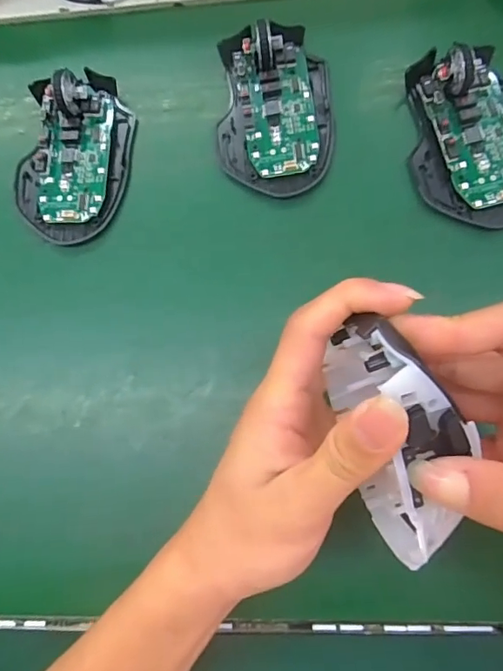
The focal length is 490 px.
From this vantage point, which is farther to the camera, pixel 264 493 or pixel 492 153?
pixel 492 153

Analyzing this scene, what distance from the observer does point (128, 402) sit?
0.293m

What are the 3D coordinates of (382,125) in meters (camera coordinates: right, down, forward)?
(0.084, -0.135, 0.315)

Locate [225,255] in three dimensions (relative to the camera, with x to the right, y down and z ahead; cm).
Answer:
(-1.6, -5.0, 31.0)

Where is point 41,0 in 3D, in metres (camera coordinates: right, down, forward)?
(-0.151, -0.241, 0.355)

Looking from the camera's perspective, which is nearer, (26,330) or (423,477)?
(423,477)

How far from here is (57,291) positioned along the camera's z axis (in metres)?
0.316

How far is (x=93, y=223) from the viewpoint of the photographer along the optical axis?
31.6 centimetres

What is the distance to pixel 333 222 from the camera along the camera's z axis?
0.304 m

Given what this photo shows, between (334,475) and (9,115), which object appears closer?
(334,475)

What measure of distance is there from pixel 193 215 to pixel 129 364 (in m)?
0.103

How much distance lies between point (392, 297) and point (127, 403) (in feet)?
0.584

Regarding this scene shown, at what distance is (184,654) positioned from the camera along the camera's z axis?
21.2 centimetres

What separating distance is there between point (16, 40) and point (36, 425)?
0.970ft

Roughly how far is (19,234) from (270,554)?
0.843 feet

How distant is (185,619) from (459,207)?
0.864 ft

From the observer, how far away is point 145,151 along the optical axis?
32.7 cm

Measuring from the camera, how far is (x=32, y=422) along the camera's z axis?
30.0 centimetres

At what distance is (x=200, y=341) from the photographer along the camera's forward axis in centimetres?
30.3

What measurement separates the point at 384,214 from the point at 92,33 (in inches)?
10.43

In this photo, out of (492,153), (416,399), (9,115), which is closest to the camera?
(416,399)

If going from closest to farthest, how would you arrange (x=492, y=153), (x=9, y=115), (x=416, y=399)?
(x=416, y=399), (x=492, y=153), (x=9, y=115)

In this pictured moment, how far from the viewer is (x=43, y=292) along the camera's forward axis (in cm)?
31.6
